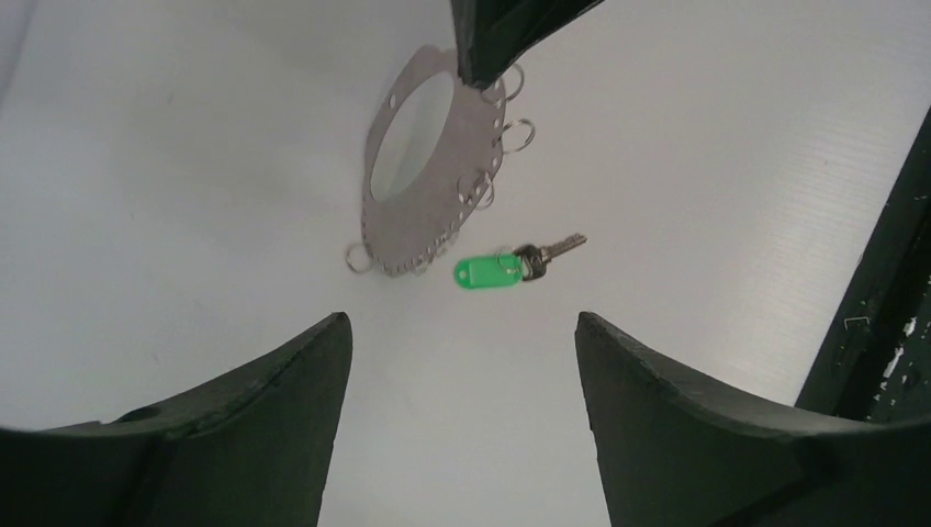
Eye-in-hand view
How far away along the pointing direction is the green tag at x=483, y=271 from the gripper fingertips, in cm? 13 centimetres
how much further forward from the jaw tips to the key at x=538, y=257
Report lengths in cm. 13 centimetres
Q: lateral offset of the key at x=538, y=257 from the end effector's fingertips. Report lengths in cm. Right 5 centimetres
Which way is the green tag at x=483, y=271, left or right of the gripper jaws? Right
